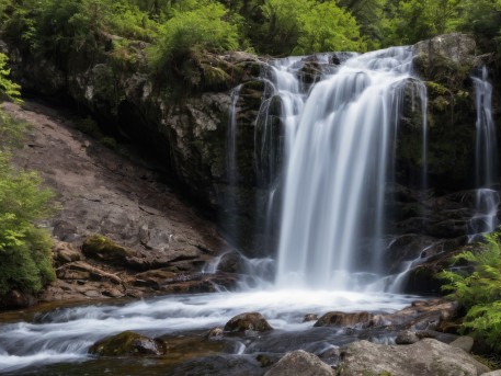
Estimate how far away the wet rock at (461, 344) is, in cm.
606.2
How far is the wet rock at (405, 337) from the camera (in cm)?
667.2
